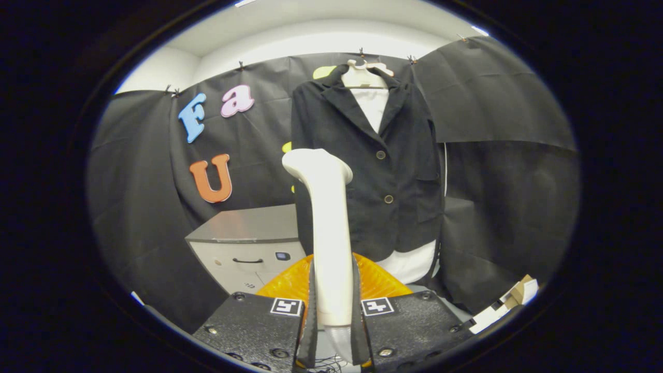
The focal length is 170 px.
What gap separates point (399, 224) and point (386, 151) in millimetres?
229

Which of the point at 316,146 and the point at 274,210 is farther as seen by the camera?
the point at 274,210

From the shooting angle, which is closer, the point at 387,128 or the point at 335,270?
the point at 335,270

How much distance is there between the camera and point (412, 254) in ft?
1.47

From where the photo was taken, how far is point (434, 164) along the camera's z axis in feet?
1.40

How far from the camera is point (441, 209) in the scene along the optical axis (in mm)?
455

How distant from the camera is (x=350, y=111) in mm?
380

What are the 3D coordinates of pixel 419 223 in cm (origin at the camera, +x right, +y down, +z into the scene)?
(24.6, 11.7, 43.8)

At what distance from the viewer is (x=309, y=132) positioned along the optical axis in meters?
0.39

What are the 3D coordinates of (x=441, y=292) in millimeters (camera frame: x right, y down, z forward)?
(951, 1082, 967)

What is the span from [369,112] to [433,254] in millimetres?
556

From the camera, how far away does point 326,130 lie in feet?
1.27

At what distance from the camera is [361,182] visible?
40.6cm

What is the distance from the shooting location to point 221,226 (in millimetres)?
509

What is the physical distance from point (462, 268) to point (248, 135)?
5.505 feet

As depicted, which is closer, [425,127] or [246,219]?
[425,127]

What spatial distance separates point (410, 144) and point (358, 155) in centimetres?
15.8
